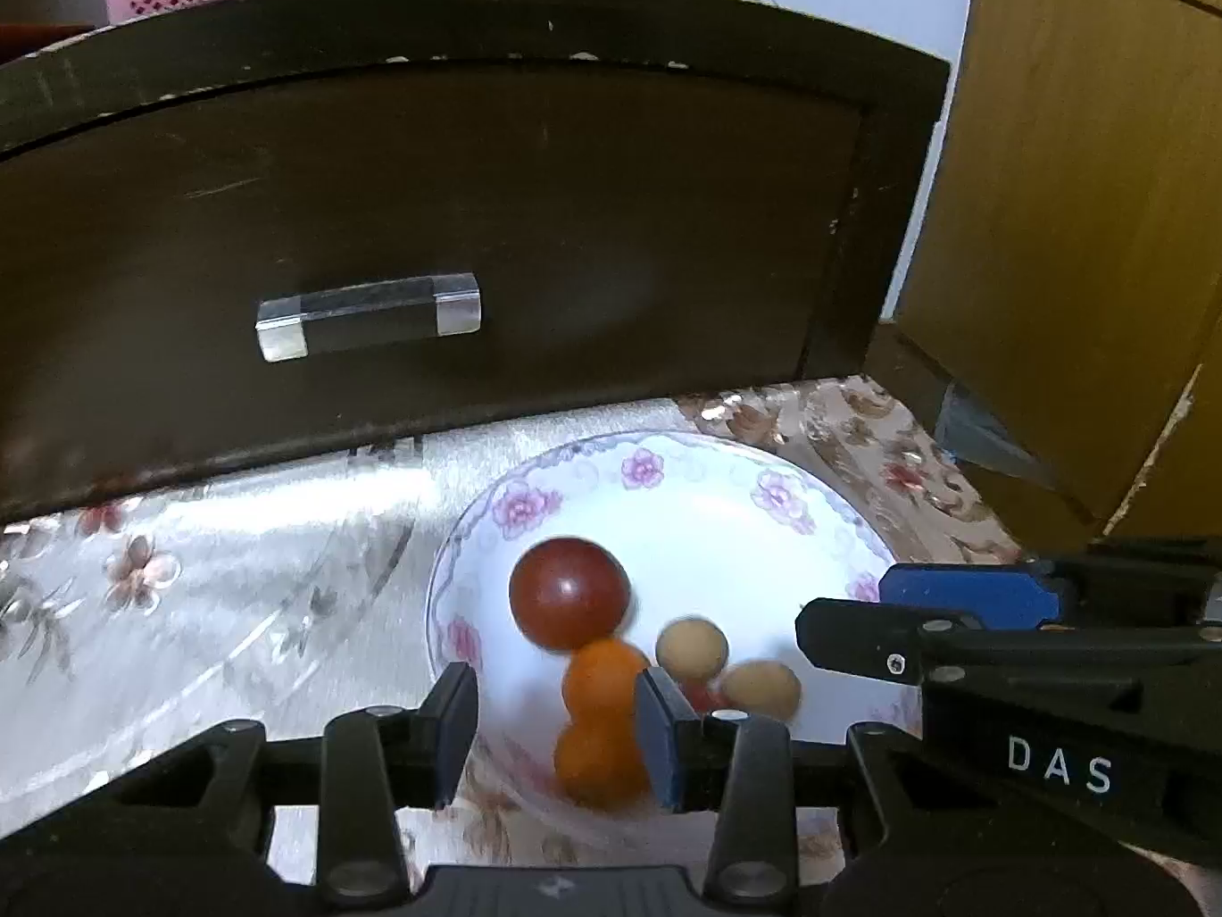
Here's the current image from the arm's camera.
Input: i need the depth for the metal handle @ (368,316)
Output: It's about 23.6 cm away.
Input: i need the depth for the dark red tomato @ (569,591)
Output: It's about 21.5 cm away.
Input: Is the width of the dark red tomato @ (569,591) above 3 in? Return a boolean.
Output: False
